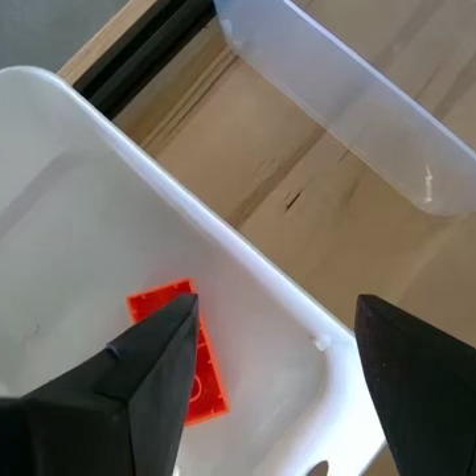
Find the left/right offset of the red block at [208, 401] relative to the tips of the gripper. Answer in centimetres. Answer: 2.8 cm left
Work out how far the red block at [208, 401] is from the camera's viewpoint. Answer in centimetres. Answer: 20.4 cm
